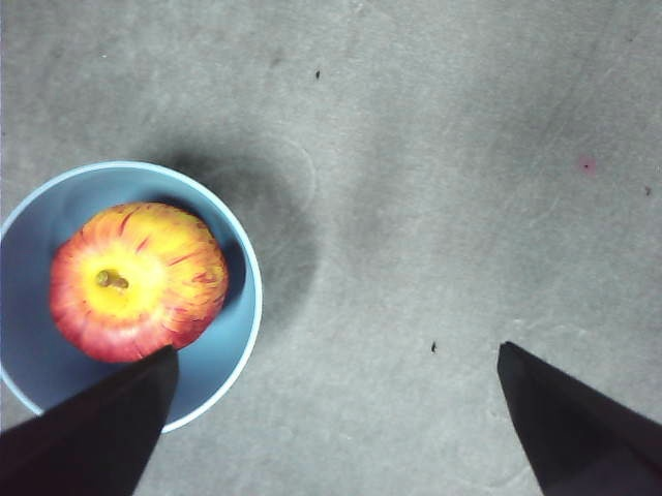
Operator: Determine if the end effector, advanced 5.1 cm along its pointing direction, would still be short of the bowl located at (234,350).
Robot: yep
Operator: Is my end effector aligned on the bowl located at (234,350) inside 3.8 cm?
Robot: nope
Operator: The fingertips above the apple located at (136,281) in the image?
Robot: nope
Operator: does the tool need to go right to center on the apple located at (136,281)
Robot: nope
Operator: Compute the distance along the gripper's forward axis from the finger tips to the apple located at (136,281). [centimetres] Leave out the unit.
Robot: 7.3
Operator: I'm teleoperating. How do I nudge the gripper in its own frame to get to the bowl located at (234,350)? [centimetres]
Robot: left: 4.9 / down: 4.9 / forward: 7.8
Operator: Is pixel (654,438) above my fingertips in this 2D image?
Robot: nope
